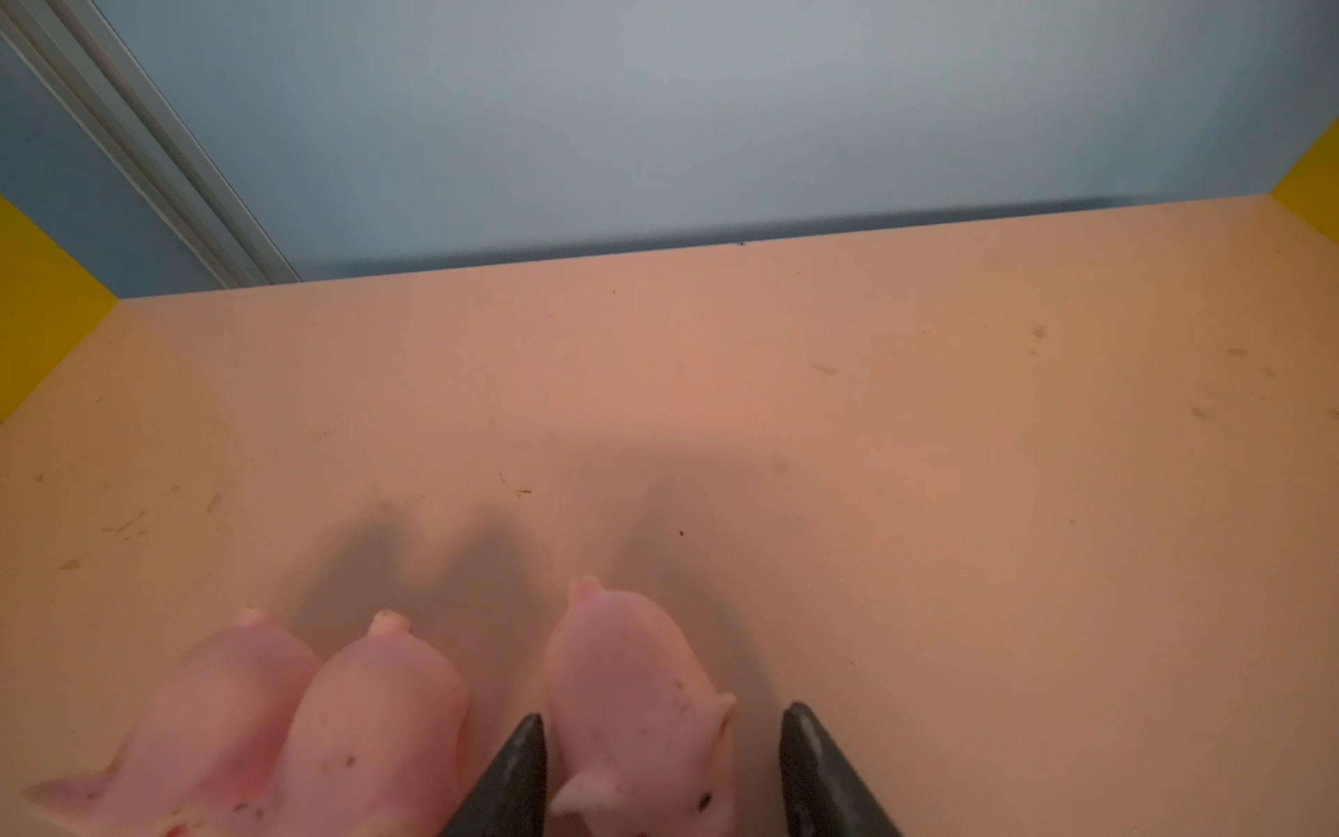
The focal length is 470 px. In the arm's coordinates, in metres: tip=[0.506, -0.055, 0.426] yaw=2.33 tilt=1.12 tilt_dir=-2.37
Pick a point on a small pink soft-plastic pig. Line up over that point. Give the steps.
Small pink soft-plastic pig: pixel (202, 748)
Going straight down, the gripper lands at: (663, 727)
Offset right in the image ~ -0.083 m
Offset up in the image ~ -0.005 m
Image right, in the arm's axes = (cos(yaw), sin(yaw)) = (cos(2.33), sin(2.33)) = (-0.688, 0.725)
Image up, in the arm's axes = (-sin(yaw), cos(yaw)) = (-0.725, -0.688)
Move = offset right * image right + offset up * image up = -0.083 * (-0.688, 0.725) + (-0.005) * (-0.725, -0.688) = (0.061, -0.057) m
Goal = tip + move = (0.506, -0.055) + (0.061, -0.057) = (0.567, -0.112) m
Distance to move = sqrt(0.061**2 + (-0.057)**2) = 0.083 m
Lined up already (within 0.02 m)? 0.083 >= 0.02, so no
